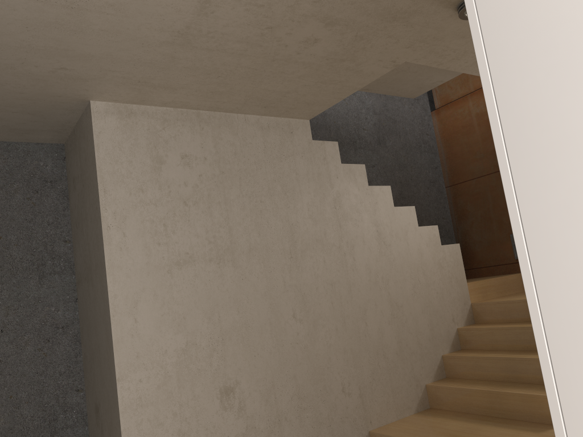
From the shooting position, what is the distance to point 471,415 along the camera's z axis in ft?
11.9

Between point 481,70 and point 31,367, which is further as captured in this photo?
point 31,367

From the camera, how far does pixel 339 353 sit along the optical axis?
11.8 feet

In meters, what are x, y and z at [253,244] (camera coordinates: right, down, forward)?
(-0.26, 0.18, 3.37)

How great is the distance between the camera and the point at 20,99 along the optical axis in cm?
280

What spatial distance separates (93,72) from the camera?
262 centimetres

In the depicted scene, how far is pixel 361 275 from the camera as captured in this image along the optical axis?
3.84 metres

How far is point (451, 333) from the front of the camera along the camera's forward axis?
4279 mm

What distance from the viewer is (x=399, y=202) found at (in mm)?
5406

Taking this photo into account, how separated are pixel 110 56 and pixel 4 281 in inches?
66.7

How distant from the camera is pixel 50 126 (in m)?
3.24

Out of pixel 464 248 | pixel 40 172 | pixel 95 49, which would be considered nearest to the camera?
pixel 95 49

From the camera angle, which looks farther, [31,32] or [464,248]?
[464,248]

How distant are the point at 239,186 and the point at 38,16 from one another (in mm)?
1617

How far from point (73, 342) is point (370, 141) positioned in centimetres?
345

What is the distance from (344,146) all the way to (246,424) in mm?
2959

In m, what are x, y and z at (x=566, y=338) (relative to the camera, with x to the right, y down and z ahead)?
(0.46, 0.20, 0.84)

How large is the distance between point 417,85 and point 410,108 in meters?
1.55

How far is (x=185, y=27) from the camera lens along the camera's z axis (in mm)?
2321

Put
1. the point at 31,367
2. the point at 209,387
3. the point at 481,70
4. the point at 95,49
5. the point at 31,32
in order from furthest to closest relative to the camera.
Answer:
1. the point at 31,367
2. the point at 209,387
3. the point at 95,49
4. the point at 31,32
5. the point at 481,70

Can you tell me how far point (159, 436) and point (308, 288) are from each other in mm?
1346

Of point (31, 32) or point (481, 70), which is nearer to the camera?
point (481, 70)

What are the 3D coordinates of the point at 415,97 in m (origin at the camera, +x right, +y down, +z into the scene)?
(1.12, -1.10, 4.58)
